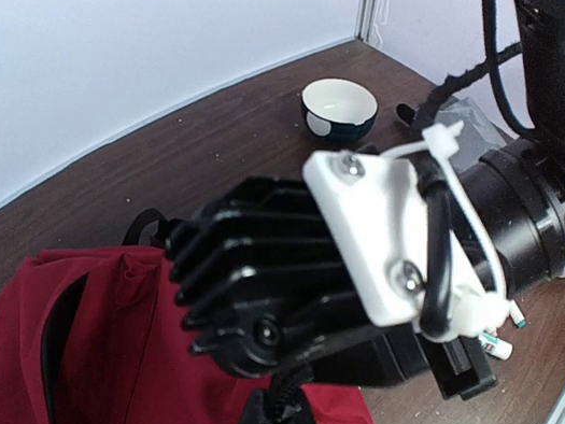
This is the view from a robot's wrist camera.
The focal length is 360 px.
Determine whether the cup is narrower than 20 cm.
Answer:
Yes
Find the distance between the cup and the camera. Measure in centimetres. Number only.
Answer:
51.3
